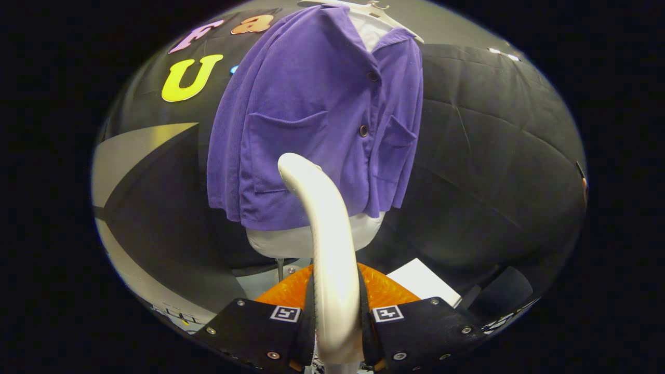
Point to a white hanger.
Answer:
(363, 10)

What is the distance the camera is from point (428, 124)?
2.177 ft

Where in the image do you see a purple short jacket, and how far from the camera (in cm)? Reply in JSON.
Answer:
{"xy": [312, 119], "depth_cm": 23.7}

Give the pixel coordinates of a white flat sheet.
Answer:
[423, 280]

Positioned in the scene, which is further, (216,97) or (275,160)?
(216,97)

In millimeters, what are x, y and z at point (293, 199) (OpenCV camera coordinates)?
(-71, 10, 270)

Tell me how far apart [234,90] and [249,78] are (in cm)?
3.4

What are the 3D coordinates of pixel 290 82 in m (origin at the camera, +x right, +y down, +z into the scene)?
(-0.071, -0.190, 0.194)

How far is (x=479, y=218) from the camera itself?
0.502 meters

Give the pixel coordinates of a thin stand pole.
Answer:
(280, 268)

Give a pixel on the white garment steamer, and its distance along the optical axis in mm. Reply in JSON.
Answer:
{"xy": [324, 234], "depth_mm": 117}

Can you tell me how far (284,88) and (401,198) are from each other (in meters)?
0.360

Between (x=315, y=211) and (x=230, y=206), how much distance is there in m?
0.211

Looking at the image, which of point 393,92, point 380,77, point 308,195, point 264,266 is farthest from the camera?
point 264,266

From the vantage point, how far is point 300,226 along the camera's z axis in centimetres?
30.0

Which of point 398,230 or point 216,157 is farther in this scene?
point 398,230

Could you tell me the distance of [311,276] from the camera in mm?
109

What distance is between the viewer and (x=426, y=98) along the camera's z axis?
0.634m

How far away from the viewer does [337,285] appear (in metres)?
0.089

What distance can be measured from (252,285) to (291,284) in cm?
127.9

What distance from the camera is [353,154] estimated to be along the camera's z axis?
0.274 metres

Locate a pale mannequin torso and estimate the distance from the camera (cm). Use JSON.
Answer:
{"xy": [291, 241], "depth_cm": 31.5}

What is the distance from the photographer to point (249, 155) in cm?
21.6
